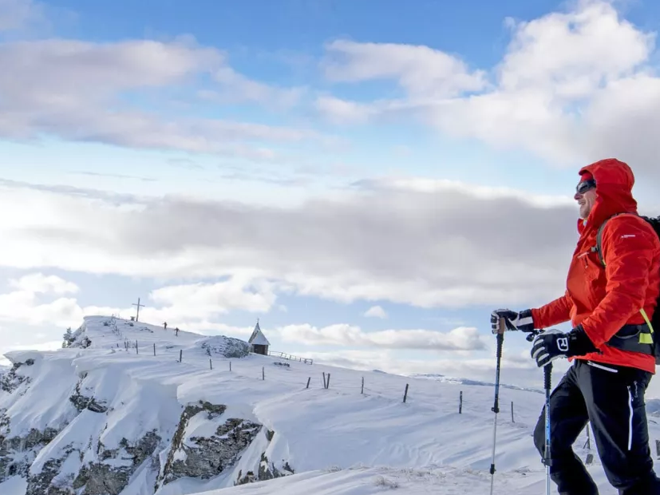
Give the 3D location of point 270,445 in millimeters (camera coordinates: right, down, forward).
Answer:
(-2161, 7310, 22615)

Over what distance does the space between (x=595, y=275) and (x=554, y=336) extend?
653 mm

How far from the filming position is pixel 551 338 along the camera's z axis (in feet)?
13.1

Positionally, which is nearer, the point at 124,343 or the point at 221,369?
the point at 221,369

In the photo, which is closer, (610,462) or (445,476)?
(610,462)

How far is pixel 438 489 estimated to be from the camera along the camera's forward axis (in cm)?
704

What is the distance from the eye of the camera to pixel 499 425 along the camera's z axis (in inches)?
930

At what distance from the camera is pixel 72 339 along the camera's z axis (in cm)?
6186

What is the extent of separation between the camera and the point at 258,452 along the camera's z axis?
2509cm

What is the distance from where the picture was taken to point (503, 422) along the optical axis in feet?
83.3

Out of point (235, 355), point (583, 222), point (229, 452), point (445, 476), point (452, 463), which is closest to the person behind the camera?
point (583, 222)

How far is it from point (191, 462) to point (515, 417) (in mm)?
14996

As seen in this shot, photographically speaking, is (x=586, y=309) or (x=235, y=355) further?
(x=235, y=355)

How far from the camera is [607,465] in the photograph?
3.89m

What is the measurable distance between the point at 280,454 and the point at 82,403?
2661cm

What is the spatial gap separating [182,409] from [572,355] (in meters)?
35.4

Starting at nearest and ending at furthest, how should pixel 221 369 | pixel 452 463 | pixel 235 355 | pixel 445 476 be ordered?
pixel 445 476, pixel 452 463, pixel 221 369, pixel 235 355

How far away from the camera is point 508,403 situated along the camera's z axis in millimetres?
32028

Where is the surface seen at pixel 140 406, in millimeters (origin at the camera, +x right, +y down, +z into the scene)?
(-11483, 9765, 37727)

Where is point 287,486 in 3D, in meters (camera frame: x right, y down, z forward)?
(-0.51, 2.94, 7.49)

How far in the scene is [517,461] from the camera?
1788 cm

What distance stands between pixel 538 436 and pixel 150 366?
40868 mm

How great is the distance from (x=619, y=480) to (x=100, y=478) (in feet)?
124
